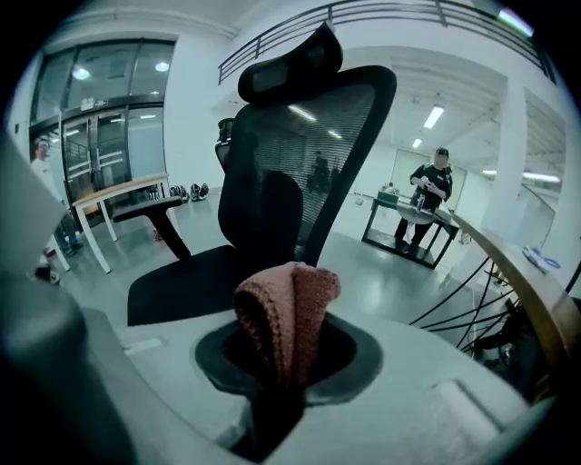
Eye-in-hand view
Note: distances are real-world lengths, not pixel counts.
As the crow flies, the spot at [283, 136] to the spot at [399, 150] is 591.9 centimeters.
Ranking the spot at [399, 150] and the spot at [283, 136] by depth, the farther comes out as the spot at [399, 150].
The direct distance between the spot at [358, 273] and the spot at [232, 312] works out to 121.7 centimeters.
The spot at [211, 202] and the spot at [248, 163] sit about 294.1 centimeters from each other.
The camera sees the spot at [248, 163] at a depth of 34.8 centimeters.
Measured from the camera, the spot at [200, 247] is 123.5 centimeters away.
